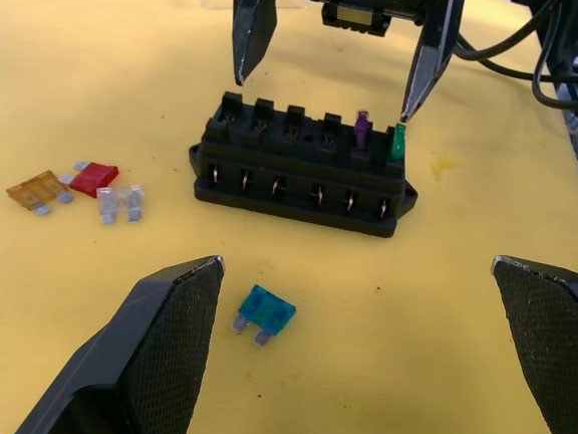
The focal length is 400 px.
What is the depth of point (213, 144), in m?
0.171
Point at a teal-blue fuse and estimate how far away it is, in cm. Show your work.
Location: (265, 310)
Edge pixels: (242, 304), (282, 329)
Size in pixels = √((282 − 242)² + (329 − 304)²) = 47 px
Actual size ≈ 1.7 cm
Distance = focal length × actual size / size in pixels = 400 × 1.7 / 47 = 14.5 cm
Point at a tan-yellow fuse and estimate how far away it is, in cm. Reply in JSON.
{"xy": [37, 189], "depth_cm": 16.6}
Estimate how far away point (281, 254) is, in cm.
16.9
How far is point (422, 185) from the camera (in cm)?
21.2
